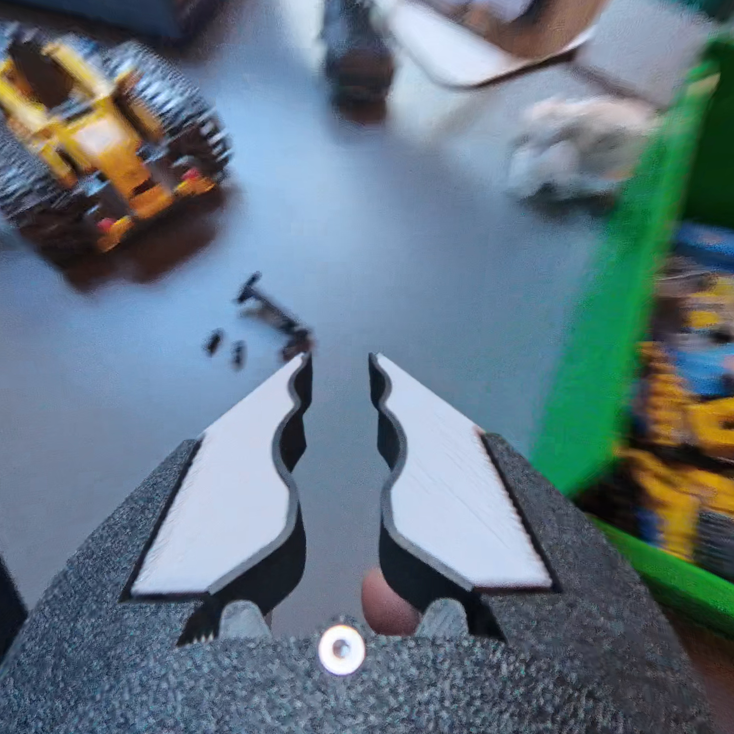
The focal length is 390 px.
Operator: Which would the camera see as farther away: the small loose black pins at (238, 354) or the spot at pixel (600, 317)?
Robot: small loose black pins at (238, 354)
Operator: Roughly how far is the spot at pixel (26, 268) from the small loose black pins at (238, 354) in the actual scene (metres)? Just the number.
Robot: 0.170
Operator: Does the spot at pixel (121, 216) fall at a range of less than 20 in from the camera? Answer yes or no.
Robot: Yes.
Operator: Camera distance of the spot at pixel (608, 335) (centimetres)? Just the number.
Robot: 18.6
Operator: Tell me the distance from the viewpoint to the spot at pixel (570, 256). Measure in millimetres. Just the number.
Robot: 308
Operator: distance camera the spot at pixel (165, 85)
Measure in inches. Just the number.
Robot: 11.4
